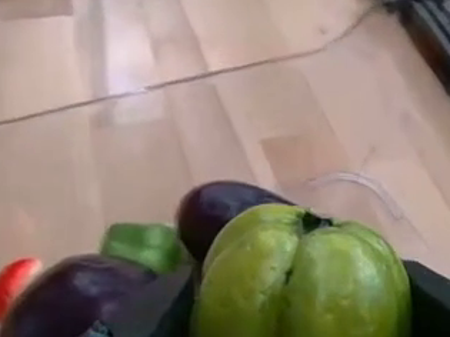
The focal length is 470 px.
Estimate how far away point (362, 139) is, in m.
0.291
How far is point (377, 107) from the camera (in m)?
0.309
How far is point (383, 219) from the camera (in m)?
0.259
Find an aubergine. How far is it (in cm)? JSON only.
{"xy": [77, 294], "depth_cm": 15.7}
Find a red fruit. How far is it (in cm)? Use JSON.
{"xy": [16, 274], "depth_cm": 19.4}
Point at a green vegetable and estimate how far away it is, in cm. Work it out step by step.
Pixel: (143, 244)
Opposite edges: (107, 230), (183, 256)
Apparent span = √((183 - 107)² + (256 - 230)²) = 80 px
True span ≈ 3.5 cm
Distance = focal length · true span / apparent span = 470 · 3.5 / 80 = 20.6 cm
